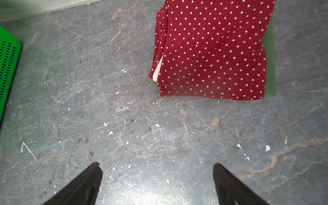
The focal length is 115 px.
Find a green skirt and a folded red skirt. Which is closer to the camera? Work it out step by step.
Green skirt: at (270, 74), depth ≈ 22.7 cm
Folded red skirt: at (212, 53), depth ≈ 19.8 cm
Comparison: 19.8 < 22.7
Answer: folded red skirt
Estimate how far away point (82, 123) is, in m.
0.28
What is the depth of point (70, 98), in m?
0.30
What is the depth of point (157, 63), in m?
0.22
